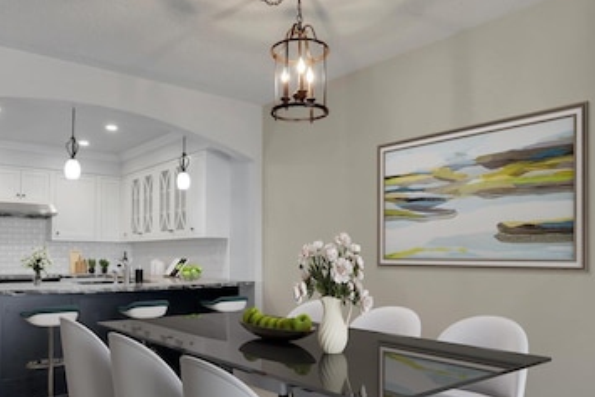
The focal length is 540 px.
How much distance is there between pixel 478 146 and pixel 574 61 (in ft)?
2.27

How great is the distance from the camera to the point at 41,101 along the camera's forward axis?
4057 mm

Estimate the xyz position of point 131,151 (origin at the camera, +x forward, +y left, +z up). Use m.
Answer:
(7.14, 2.23, 0.62)

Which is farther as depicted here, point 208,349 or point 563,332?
point 563,332

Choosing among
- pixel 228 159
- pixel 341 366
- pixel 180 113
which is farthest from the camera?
pixel 228 159

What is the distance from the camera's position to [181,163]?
5753 mm

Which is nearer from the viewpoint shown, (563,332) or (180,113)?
(563,332)

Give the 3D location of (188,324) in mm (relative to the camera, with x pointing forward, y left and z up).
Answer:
(2999, 630, -725)

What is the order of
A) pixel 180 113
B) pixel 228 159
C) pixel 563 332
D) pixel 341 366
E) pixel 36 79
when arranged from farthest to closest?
pixel 228 159
pixel 180 113
pixel 36 79
pixel 563 332
pixel 341 366

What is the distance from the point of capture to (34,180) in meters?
6.72

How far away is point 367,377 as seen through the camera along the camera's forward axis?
179 cm

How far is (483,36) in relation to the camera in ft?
12.1

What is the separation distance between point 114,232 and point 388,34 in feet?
16.6

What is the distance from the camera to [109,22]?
3507 mm

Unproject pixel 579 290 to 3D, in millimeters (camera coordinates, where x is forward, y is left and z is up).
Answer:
(3130, -1591, -534)

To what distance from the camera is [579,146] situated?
3170mm

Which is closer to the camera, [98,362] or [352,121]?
[98,362]

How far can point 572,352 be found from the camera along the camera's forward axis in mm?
3135

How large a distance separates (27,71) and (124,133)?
2.26 m

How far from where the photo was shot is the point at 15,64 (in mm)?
3890

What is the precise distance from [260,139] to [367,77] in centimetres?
142

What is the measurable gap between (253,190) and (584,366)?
3.19 m

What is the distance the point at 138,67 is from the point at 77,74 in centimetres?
47
